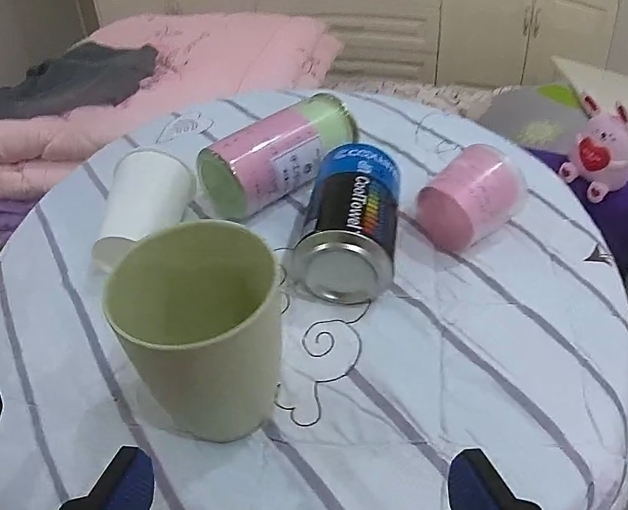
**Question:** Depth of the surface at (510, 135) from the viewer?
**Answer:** approximately 113.1 centimeters

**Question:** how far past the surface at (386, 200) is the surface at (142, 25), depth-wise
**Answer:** approximately 112.2 centimeters

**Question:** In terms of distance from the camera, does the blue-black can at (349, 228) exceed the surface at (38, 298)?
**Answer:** no

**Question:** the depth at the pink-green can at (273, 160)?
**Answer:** approximately 35.7 centimeters

